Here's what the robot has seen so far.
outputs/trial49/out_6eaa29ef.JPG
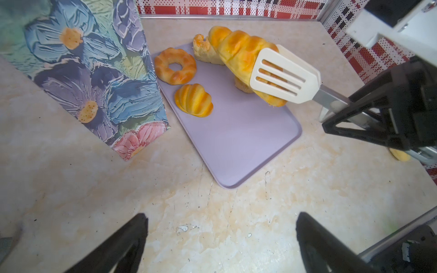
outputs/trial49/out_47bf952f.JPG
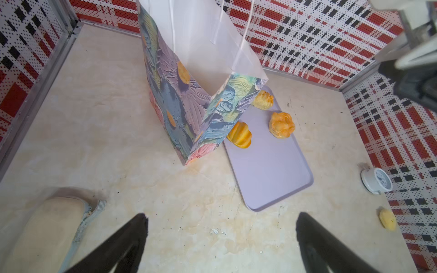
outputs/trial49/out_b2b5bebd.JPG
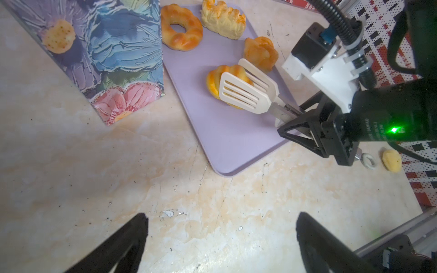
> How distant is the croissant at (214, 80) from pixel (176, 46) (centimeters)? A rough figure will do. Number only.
11
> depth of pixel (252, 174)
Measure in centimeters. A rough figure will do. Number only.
31
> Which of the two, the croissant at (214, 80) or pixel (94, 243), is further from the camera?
croissant at (214, 80)
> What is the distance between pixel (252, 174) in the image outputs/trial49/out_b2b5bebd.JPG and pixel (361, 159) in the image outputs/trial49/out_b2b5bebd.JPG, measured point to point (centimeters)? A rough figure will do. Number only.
34
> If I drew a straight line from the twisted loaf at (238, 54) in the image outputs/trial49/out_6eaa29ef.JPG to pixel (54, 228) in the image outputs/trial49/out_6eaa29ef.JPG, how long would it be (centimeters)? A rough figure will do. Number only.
38
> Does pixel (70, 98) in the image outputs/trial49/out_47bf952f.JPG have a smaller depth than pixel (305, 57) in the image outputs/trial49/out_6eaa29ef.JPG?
Yes
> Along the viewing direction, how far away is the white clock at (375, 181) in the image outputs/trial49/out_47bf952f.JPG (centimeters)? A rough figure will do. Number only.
55
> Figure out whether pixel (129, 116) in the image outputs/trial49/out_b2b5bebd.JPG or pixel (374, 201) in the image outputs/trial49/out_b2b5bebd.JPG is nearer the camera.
pixel (129, 116) in the image outputs/trial49/out_b2b5bebd.JPG
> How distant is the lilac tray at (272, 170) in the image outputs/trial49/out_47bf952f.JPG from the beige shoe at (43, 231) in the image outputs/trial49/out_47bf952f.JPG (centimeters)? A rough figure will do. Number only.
50
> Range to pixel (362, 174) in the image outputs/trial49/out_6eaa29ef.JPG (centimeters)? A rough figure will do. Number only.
40
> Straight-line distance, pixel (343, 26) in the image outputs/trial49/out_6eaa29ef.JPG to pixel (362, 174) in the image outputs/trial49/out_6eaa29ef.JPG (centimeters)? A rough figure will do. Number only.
59
